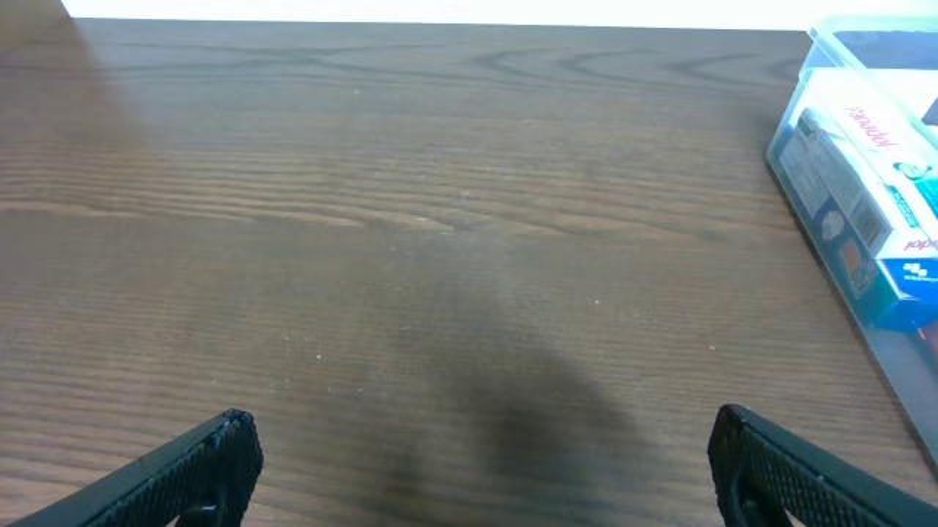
Input: the 3d offset from hand to the box located at x=852, y=155 in hand frame
Output: 22.1 centimetres to the right; 0.8 centimetres up; 20.4 centimetres forward.
